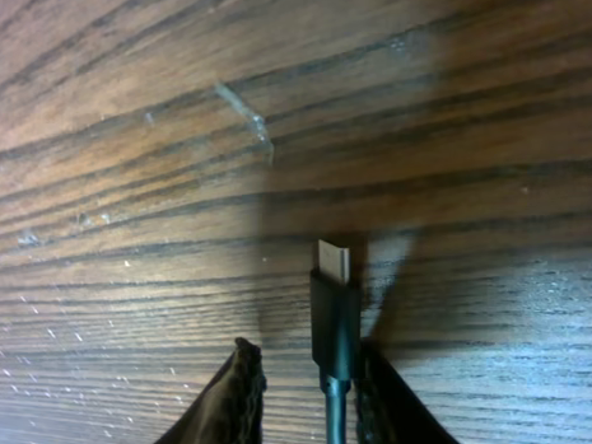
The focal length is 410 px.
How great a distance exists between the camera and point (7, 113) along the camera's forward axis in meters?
0.097

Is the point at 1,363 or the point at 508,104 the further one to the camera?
the point at 1,363

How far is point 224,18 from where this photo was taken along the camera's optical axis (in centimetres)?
6.8

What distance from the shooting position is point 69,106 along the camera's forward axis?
0.089m

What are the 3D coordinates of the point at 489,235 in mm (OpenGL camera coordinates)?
(34, -2, -71)

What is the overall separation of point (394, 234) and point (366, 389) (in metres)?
0.034

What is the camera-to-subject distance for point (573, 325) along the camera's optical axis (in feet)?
0.242

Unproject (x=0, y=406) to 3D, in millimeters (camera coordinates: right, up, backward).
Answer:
(-137, -86, -200)

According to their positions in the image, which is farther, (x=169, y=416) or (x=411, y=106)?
(x=169, y=416)

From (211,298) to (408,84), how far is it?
0.070 meters

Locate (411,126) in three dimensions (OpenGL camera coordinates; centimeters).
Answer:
(1.9, 1.5, -6.6)

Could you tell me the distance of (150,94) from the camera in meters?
0.080

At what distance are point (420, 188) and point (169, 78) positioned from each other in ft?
0.163

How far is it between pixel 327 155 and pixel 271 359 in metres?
0.062

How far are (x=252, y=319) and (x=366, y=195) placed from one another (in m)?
0.048

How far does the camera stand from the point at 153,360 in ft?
0.430

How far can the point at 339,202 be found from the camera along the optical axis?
7.8cm

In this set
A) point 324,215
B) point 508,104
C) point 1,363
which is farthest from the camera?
point 1,363

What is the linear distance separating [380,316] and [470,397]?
0.097ft

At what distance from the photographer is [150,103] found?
0.081 meters

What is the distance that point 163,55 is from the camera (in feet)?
0.246

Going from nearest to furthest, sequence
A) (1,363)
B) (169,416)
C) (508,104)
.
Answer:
(508,104) → (169,416) → (1,363)
